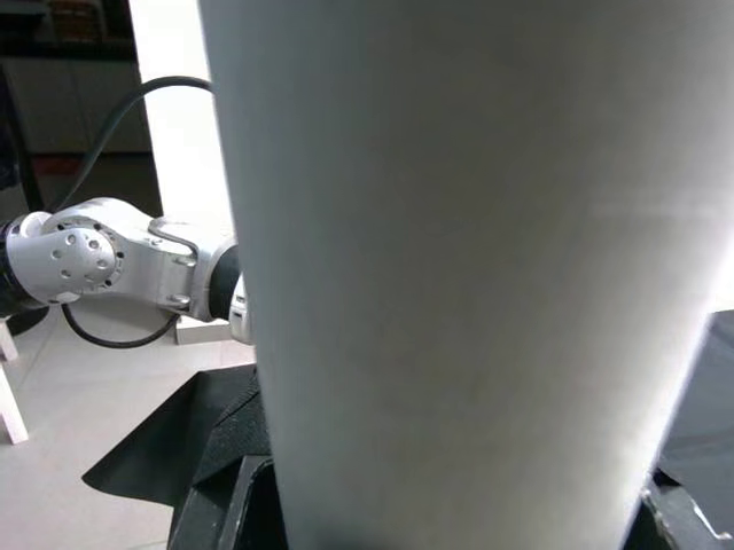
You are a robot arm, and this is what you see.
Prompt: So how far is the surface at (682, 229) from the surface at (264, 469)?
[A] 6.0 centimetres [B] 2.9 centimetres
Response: A

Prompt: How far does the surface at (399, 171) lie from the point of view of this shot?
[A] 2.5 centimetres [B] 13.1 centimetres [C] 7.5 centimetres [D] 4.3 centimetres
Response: D

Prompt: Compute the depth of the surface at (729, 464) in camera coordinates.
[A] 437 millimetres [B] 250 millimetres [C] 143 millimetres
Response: B

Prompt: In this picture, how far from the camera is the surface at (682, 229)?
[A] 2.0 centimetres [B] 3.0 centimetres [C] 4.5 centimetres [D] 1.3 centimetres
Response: C

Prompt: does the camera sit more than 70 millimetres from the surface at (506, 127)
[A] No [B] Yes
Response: A

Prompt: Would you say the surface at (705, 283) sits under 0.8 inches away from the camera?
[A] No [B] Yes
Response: A

